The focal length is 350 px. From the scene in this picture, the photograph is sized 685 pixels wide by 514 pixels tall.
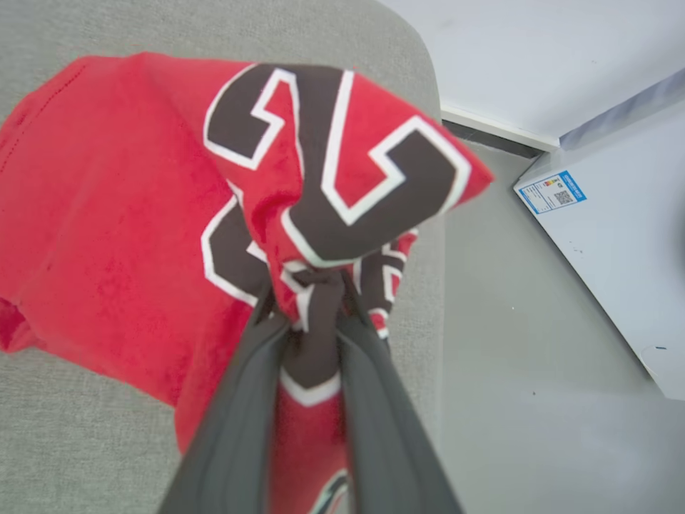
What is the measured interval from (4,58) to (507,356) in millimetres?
952

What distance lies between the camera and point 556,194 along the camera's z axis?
0.855 meters

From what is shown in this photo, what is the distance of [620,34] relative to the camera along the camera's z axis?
0.532 m

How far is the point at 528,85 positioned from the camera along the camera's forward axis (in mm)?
638

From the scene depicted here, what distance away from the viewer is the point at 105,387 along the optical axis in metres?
0.166

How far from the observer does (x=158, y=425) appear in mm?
175

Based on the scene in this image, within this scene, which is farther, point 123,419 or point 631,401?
point 631,401

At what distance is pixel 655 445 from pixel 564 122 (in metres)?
0.926

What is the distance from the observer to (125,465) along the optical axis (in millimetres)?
166

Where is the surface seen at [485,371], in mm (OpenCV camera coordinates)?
(311, 251, 800)

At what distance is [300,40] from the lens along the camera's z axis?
26.6 centimetres

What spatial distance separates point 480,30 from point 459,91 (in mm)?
127

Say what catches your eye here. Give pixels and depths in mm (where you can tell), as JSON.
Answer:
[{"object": "garment", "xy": [123, 235]}, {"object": "grey floor", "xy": [494, 343], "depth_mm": 830}, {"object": "white washing machine", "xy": [635, 235], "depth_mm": 810}]

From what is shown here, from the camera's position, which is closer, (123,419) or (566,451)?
(123,419)

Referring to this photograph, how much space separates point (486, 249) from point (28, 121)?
876 millimetres

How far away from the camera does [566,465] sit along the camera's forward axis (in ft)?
2.858

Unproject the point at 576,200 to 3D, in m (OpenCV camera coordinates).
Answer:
(0.526, -0.127, 0.836)

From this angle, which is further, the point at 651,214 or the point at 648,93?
the point at 651,214
